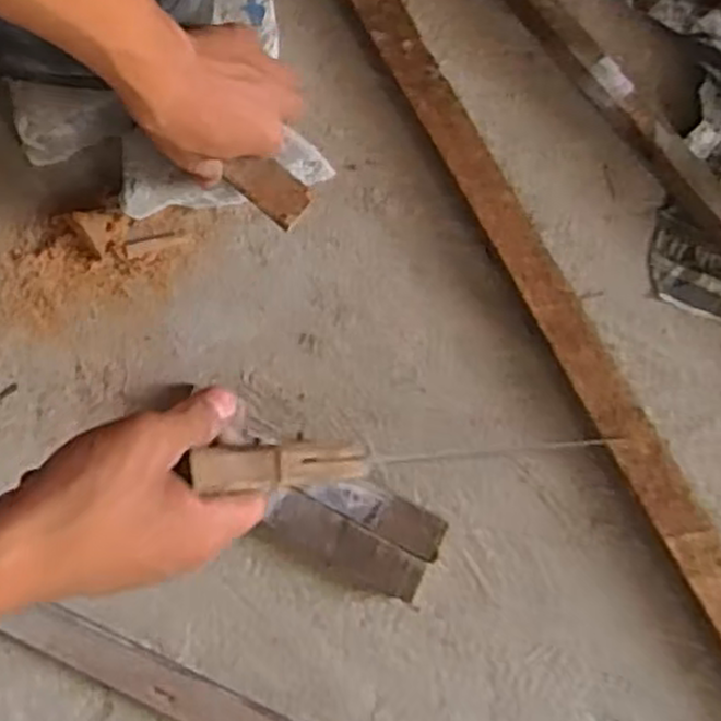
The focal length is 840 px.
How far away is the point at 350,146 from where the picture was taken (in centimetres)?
67.6

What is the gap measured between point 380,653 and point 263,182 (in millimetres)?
348

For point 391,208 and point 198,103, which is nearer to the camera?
point 198,103

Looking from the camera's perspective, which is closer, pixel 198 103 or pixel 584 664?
pixel 198 103

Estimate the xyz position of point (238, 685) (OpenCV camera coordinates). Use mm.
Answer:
(-93, 222, 649)

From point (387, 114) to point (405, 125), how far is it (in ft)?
0.06

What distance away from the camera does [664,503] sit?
2.260ft

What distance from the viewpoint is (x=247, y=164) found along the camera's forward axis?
559mm

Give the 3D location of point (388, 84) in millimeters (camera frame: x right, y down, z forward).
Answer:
(23, -224, 674)

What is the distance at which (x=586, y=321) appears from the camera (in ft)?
2.25

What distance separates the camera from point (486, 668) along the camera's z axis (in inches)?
26.94

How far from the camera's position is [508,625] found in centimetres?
68.9

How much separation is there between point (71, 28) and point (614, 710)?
23.59 inches

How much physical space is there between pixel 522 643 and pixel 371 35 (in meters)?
0.46

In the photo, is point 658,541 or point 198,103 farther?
point 658,541

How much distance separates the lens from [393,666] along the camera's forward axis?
676mm

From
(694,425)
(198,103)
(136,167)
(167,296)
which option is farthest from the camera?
(694,425)

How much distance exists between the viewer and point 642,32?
723 millimetres

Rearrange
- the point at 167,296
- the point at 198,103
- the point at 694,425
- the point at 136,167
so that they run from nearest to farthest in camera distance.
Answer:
the point at 198,103 → the point at 136,167 → the point at 167,296 → the point at 694,425

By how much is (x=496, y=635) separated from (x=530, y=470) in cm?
11.7

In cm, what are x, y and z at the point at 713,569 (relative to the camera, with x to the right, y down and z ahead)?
(23.2, 13.2, 69.2)

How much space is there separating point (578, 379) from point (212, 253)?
28.6 cm

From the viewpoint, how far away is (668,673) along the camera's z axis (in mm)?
709
